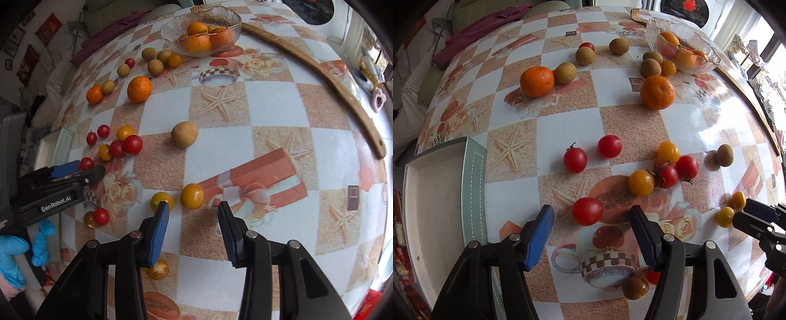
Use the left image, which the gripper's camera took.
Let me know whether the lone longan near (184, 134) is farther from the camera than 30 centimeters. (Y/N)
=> N.
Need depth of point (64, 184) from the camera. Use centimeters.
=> Approximately 11.0 centimeters.
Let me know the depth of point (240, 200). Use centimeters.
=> Approximately 12.4 centimeters.
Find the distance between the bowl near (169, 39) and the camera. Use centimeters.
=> Approximately 14.8 centimeters.
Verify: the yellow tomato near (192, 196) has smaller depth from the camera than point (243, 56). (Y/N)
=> Y.
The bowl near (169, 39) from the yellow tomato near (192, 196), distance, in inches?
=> Approximately 7.9 inches.
